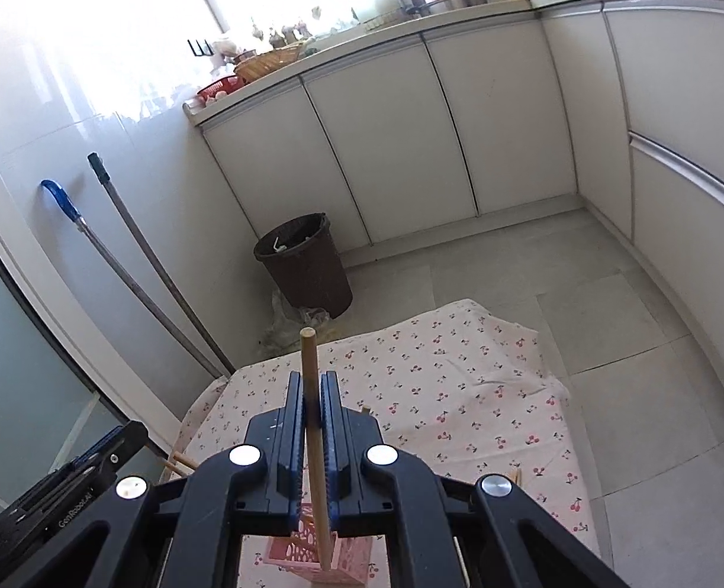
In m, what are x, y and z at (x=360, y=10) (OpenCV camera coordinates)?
(0.040, -1.178, 1.187)

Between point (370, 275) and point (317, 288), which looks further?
point (370, 275)

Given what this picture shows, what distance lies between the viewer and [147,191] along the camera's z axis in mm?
813

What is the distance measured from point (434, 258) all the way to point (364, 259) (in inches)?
10.51

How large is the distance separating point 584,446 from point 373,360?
46.7 cm

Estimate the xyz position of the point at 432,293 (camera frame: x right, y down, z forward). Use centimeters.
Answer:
(22.2, -0.1, 113.7)

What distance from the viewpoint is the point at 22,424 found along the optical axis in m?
0.313

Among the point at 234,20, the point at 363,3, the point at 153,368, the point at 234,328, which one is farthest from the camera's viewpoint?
the point at 234,20

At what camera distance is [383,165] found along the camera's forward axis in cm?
115.7

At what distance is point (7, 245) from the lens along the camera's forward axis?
0.335m

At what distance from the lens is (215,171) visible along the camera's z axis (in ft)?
3.794

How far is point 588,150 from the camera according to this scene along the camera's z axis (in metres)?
0.928

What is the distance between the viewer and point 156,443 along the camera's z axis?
0.544m

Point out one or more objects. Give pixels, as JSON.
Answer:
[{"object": "wooden chopstick", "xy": [312, 437]}]

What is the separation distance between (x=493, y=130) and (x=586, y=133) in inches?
12.48

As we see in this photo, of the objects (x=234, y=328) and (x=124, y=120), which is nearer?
(x=124, y=120)

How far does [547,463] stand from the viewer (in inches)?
14.09

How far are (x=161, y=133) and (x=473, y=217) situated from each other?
107.5 centimetres
